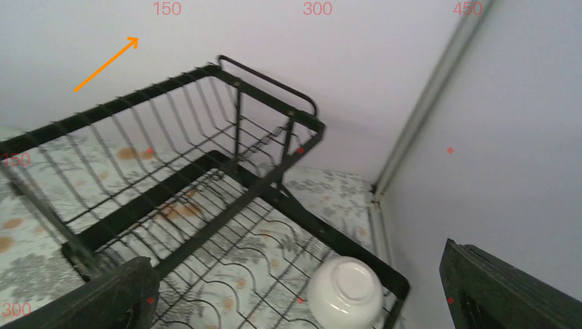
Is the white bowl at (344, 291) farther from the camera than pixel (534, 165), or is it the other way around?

the white bowl at (344, 291)

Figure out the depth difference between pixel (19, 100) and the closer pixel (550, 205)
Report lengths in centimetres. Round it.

29 centimetres

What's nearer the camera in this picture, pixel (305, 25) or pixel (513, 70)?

pixel (513, 70)

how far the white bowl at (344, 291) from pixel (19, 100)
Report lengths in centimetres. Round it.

69 centimetres

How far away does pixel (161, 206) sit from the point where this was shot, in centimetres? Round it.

52 centimetres

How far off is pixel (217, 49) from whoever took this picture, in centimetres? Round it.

47 centimetres

